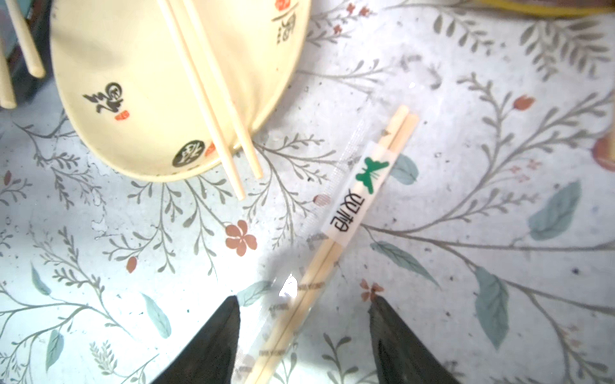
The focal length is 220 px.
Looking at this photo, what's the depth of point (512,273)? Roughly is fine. 0.08 m.
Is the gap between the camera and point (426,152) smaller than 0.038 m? No.
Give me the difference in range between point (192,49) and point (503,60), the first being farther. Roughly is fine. 0.03 m.
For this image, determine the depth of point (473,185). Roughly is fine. 0.09 m.
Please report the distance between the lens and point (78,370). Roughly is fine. 0.15 m.
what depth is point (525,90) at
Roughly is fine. 0.08 m.
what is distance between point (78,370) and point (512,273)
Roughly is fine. 0.26 m.
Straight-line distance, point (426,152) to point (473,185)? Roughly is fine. 0.02 m.
